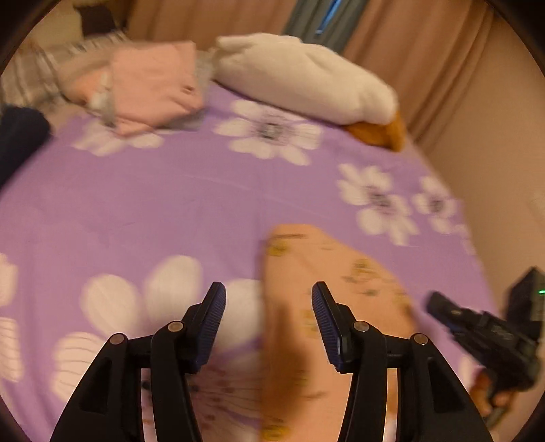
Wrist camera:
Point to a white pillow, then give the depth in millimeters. column 307, row 78, 383 millimeters
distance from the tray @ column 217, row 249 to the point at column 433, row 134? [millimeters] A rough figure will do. No tray in view, so I can't say.
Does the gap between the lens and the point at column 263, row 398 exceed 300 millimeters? No.
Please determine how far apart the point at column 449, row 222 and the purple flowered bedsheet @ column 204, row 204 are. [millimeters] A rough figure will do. 808 millimeters.
